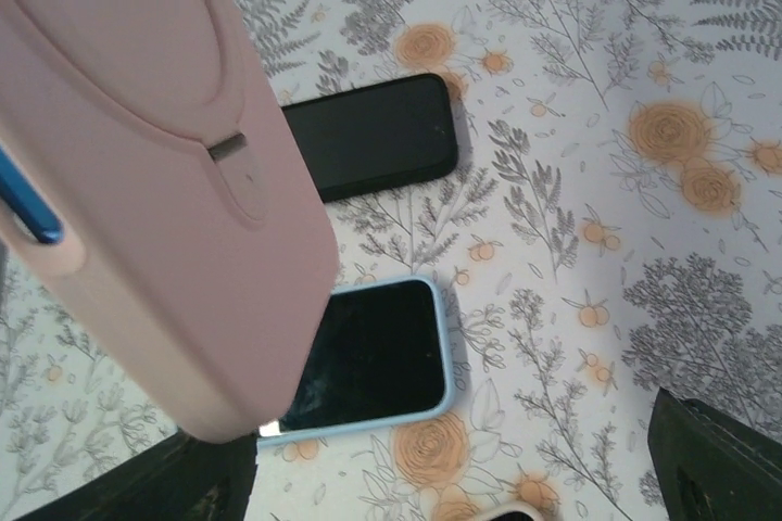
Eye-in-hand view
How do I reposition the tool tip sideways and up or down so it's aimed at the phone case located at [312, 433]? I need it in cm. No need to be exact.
Left: 8 centimetres, then down: 11 centimetres
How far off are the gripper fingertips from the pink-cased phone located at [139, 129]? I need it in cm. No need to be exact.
8 centimetres
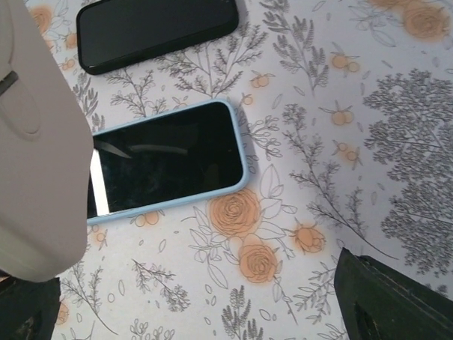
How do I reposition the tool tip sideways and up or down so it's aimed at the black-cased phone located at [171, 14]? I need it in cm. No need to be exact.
Left: 3 centimetres, then up: 7 centimetres
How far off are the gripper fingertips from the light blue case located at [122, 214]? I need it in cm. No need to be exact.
17 centimetres
